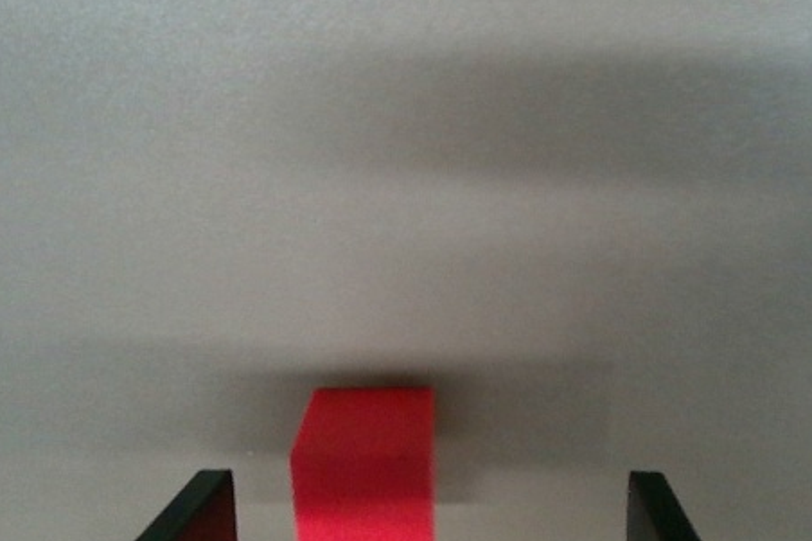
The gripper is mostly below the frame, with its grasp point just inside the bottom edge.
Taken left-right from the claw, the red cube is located 16 mm left.
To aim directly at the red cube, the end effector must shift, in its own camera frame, up.
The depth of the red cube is 167 mm.
